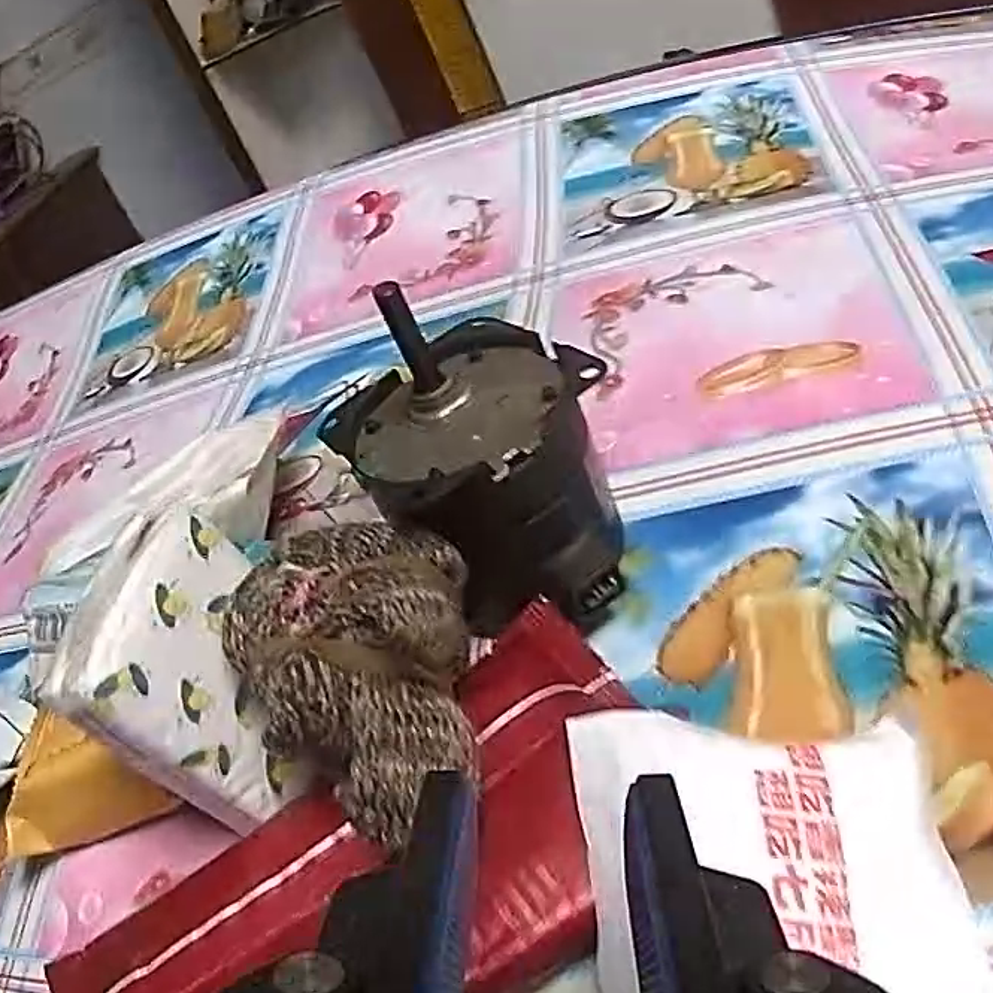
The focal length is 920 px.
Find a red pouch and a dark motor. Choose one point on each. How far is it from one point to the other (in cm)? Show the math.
Red pouch: at (254, 908), depth ~ 17.9 cm
Dark motor: at (469, 444), depth ~ 21.1 cm
Offset across the image ~ 11.0 cm
Depth offset = 21.1 - 17.9 = 3.2 cm
Total distance = sqrt(offset across the image**2 + depth offset**2) = sqrt(11.0**2 + 3.2**2) = 11.5 cm
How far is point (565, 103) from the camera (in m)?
0.469
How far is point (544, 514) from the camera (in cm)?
21.8
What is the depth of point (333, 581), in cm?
18.3
